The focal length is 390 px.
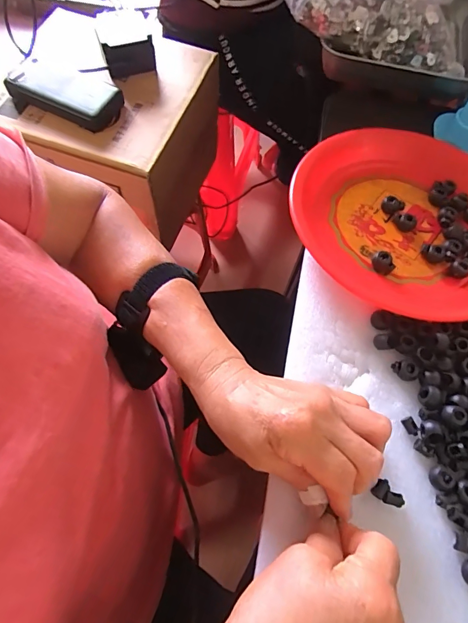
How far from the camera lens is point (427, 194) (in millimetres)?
409

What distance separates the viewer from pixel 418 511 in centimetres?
29.2

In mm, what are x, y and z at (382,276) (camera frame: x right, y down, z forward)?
(138, -33, 361)

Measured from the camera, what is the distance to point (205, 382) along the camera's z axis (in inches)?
11.46

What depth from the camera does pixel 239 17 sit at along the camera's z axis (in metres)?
0.685

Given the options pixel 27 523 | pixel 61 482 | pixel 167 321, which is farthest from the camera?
pixel 167 321

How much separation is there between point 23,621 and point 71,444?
0.300 ft

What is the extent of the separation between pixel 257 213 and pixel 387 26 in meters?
0.825

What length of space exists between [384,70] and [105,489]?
1.707 ft

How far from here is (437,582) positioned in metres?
0.275

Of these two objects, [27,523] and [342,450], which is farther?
[342,450]

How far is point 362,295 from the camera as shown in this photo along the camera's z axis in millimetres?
324

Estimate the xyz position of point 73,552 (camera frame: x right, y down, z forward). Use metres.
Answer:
(-0.104, 0.156, 0.251)

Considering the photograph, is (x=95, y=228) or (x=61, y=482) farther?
(x=95, y=228)

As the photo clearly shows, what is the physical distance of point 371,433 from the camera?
0.266 meters

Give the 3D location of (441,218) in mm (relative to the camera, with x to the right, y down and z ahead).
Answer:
(208, -94, 389)

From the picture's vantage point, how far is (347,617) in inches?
7.29

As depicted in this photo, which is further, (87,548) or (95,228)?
(95,228)

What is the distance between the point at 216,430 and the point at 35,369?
0.129 metres

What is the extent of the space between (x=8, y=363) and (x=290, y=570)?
19.6cm

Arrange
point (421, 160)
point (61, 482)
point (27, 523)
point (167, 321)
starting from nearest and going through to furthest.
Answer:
1. point (27, 523)
2. point (61, 482)
3. point (167, 321)
4. point (421, 160)

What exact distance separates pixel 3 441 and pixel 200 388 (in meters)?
0.129

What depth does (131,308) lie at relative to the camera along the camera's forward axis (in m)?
0.336
